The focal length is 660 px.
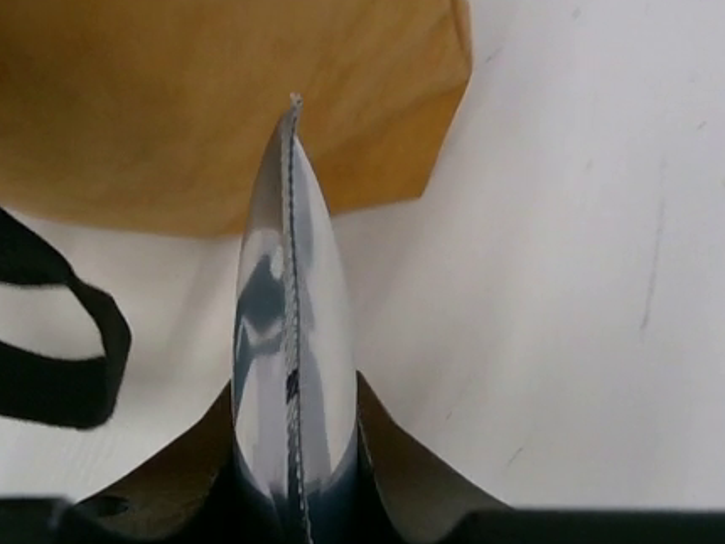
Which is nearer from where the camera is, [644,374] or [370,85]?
[370,85]

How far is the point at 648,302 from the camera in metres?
0.310

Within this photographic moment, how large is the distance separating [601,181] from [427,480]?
0.924ft

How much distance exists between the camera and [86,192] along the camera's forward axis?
0.635 feet

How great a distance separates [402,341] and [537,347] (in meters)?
0.061

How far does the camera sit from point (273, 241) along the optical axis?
9.2 cm

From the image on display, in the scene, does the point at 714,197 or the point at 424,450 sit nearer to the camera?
the point at 424,450

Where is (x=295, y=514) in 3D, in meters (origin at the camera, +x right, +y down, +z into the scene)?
(-0.008, 0.030, 0.080)

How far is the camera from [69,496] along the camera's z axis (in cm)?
29.7

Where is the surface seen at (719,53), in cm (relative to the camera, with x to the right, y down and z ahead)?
(18.2, -11.2, 35.5)

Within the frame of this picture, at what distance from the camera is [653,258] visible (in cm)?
31.7

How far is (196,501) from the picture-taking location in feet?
0.240

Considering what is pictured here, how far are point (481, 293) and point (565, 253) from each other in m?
0.045

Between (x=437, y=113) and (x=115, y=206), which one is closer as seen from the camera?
(x=115, y=206)

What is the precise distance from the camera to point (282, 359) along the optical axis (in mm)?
86

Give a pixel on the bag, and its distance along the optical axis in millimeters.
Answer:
(152, 46), 140 millimeters

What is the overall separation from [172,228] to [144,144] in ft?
0.329

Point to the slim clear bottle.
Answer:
(290, 315)

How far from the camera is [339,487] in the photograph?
3.32 inches
